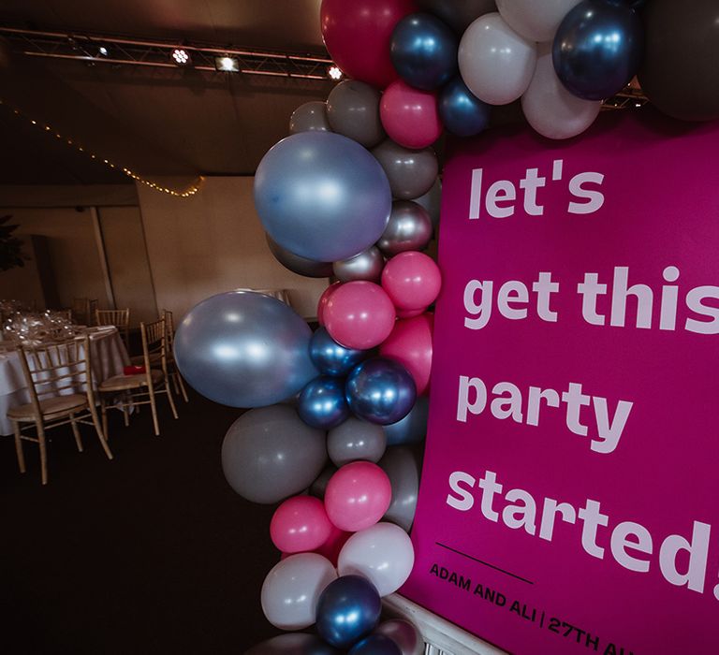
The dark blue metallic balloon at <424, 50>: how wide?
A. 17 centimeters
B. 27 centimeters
A
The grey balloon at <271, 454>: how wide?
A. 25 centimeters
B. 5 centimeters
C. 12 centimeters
A
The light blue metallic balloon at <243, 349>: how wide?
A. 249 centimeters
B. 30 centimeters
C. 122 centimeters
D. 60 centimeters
B
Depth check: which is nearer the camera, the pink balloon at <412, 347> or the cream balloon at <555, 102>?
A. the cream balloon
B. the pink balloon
A
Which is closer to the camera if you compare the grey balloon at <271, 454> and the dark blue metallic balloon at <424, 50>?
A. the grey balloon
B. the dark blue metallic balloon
B
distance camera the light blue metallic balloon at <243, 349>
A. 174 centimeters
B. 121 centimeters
B
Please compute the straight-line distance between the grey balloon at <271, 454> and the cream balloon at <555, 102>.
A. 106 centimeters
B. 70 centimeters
A
